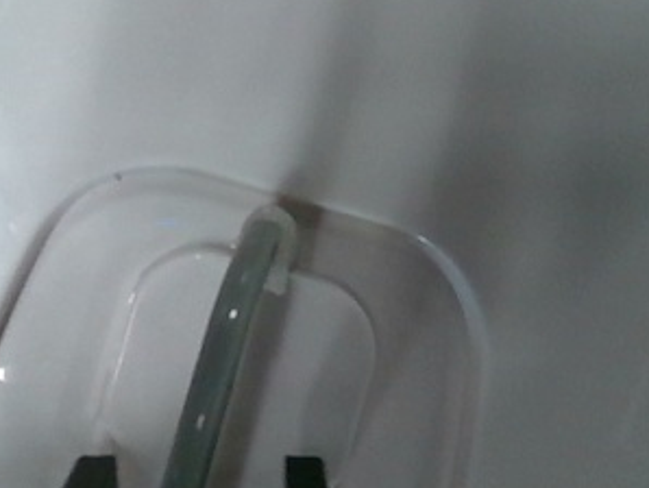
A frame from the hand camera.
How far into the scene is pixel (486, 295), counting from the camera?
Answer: Close to 18.7 cm.
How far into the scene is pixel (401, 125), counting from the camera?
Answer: Close to 18.1 cm.
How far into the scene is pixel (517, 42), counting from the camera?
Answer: Close to 18.3 cm.
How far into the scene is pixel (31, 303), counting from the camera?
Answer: Close to 17.3 cm.
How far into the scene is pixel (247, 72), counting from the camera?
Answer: Close to 17.4 cm.
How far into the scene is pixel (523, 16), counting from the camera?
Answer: Close to 18.2 cm.
